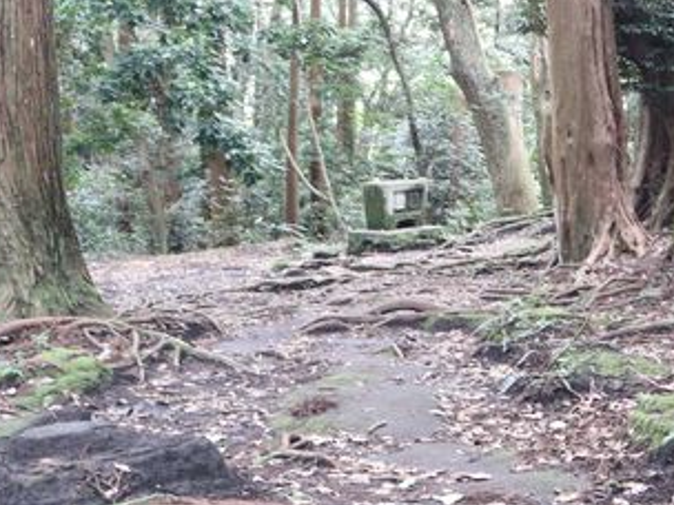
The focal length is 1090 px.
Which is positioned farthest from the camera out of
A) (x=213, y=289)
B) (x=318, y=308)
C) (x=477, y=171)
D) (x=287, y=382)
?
(x=477, y=171)

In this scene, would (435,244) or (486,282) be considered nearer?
(486,282)

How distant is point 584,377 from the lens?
6.19 metres

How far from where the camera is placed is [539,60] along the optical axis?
64.6 feet

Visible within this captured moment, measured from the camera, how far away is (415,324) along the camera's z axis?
9284mm

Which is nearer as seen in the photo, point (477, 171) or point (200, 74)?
point (200, 74)

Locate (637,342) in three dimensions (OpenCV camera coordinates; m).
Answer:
(2.00, 0.61, 7.06)

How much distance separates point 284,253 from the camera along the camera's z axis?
16.4 metres

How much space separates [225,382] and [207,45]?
1008 cm

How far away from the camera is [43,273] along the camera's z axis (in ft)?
25.9

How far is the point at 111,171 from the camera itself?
20637 millimetres

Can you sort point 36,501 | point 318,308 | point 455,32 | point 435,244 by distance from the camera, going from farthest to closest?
point 455,32
point 435,244
point 318,308
point 36,501

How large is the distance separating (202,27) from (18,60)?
349 inches

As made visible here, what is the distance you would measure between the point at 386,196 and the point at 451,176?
5496mm

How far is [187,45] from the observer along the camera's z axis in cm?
1617

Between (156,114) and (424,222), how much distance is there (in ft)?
15.4

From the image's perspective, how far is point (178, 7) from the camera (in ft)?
53.3

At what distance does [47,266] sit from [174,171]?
1241 cm

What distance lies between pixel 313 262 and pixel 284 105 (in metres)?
8.71

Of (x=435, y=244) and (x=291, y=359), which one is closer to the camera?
(x=291, y=359)

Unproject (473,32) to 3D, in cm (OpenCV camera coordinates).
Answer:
(240, -390, 1902)

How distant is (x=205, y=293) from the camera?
1176cm

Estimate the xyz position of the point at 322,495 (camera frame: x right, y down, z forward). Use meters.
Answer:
(-0.04, 1.07, 4.97)
